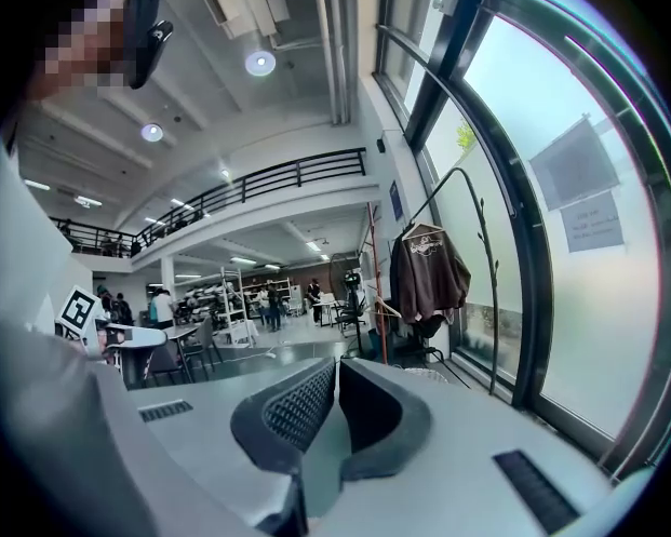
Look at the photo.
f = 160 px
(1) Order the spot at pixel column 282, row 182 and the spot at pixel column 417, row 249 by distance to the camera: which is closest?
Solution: the spot at pixel column 417, row 249
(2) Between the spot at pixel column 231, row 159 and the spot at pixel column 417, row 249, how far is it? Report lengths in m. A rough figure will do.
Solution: roughly 4.8 m
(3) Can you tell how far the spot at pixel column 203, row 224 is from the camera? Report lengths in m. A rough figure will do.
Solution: roughly 3.0 m
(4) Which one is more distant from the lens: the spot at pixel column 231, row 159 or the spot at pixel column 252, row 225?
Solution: the spot at pixel column 231, row 159
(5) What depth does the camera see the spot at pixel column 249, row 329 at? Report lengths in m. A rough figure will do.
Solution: roughly 3.5 m
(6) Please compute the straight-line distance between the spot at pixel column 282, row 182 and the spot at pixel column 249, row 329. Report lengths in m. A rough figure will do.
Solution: roughly 3.4 m
